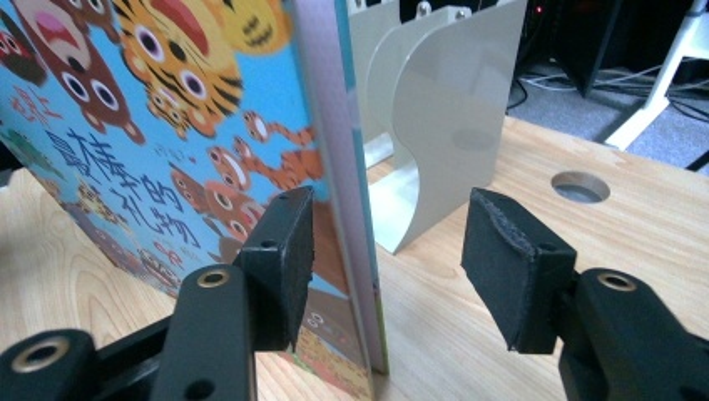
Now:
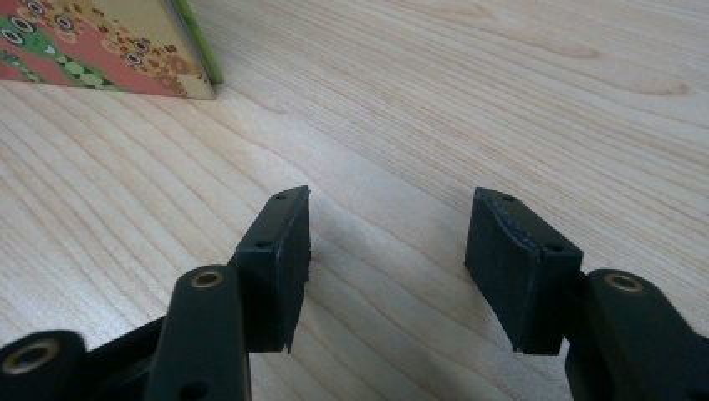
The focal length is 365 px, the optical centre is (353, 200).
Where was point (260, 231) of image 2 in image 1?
on the gripper
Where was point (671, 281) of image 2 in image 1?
out of view
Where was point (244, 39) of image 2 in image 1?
[399, 342]
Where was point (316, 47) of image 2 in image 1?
[448, 358]
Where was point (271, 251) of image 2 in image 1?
on the gripper
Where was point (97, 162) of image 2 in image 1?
out of view
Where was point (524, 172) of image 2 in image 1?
out of view
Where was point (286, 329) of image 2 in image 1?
on the gripper
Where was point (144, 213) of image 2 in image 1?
out of view
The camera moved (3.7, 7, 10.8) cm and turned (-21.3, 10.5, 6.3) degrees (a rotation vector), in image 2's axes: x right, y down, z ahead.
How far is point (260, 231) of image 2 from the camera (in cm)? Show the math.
In image 1: it moves with the camera, so can't triangulate
Estimated depth: about 7.3 cm
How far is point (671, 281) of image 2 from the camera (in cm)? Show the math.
In image 1: out of view, so can't triangulate
Estimated depth: about 10.5 cm
